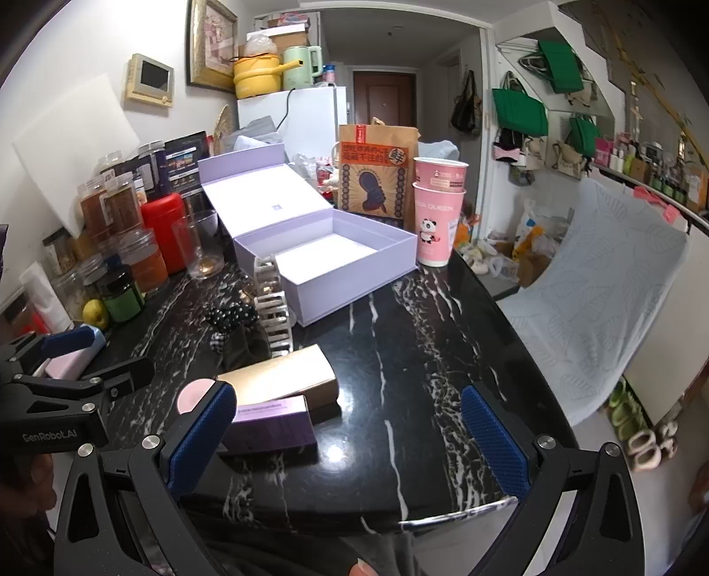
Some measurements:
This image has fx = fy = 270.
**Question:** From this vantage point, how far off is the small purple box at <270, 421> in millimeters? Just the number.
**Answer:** 177

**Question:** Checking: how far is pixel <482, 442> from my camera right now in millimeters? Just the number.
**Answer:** 84

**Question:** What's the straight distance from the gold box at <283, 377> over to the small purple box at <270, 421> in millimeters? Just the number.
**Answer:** 49

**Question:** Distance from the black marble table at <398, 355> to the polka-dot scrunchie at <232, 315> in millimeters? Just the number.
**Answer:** 184

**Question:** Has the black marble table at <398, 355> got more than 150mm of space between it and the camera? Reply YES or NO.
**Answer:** YES

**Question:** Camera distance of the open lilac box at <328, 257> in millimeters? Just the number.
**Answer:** 482

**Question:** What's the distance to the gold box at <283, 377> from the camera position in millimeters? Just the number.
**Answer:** 220

